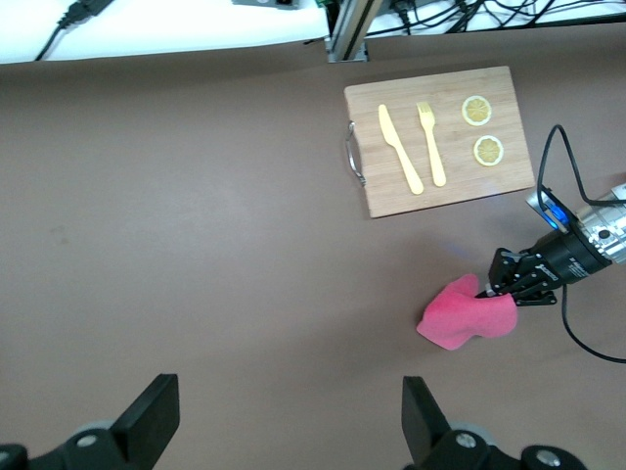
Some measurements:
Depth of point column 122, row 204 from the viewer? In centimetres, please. about 62.0 centimeters
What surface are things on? A plain brownish-grey tabletop
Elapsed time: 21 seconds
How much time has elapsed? 21 seconds have elapsed.
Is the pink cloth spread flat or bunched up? Bunched up
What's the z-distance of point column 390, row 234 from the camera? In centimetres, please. about 69.0 centimeters
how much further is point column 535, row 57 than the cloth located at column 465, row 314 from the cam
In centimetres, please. about 17.4 centimeters
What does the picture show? A robot gripper holds a pink cloth on a brownish-grey surface, near a wooden board with a knife, a fork and two lemon slices, with black gripper fingers at the bottom edge.
